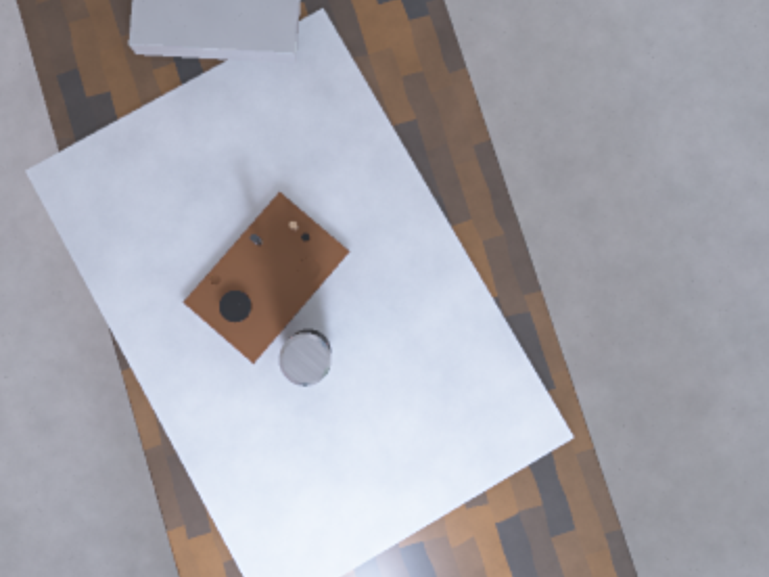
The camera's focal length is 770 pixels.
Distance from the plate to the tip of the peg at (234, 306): 0.4 inches
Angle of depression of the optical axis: 86°
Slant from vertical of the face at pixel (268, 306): 90°
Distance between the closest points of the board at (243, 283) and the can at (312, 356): 0.5 inches
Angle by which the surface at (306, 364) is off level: 0°
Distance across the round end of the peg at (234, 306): 1.5 inches
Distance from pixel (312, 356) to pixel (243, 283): 6.6 inches
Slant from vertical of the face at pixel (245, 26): 90°
